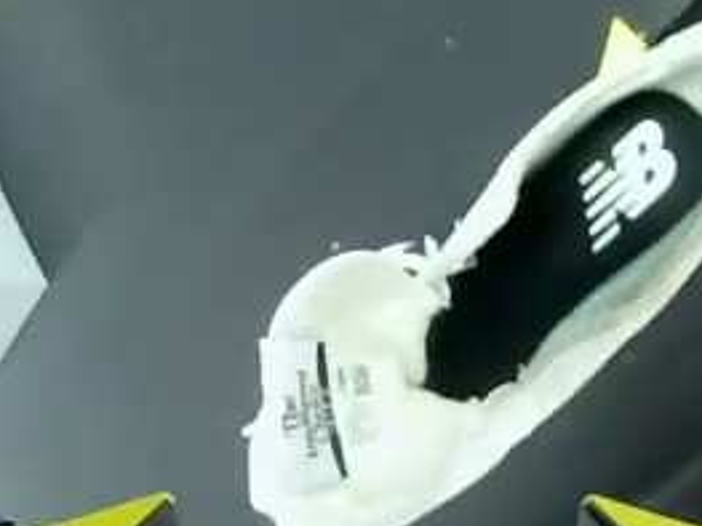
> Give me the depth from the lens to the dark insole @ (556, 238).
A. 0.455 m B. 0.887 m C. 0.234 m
C
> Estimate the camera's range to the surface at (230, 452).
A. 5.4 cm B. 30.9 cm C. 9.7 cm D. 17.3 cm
B
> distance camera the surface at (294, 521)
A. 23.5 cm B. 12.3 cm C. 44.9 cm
A
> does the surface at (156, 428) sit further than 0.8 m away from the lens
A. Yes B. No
B
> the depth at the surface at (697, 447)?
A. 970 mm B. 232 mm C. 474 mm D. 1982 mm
B
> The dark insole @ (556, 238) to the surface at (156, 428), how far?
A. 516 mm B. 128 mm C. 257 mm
C
